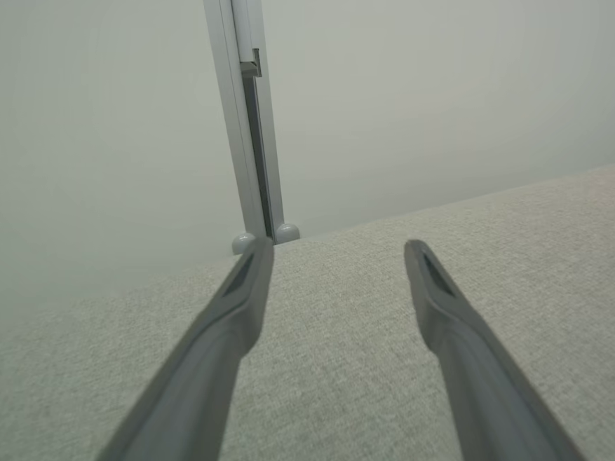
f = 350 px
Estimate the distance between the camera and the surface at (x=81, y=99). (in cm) 41.5 centimeters
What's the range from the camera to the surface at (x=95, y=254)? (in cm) 49.4 centimeters
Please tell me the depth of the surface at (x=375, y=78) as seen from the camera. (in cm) 50.6 centimeters
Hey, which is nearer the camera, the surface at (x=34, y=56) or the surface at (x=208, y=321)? the surface at (x=208, y=321)
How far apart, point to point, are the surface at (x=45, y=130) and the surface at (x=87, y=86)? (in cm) 7.0 centimeters
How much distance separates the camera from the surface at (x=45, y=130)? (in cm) 41.7 centimeters
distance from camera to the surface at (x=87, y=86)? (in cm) 41.2 centimeters
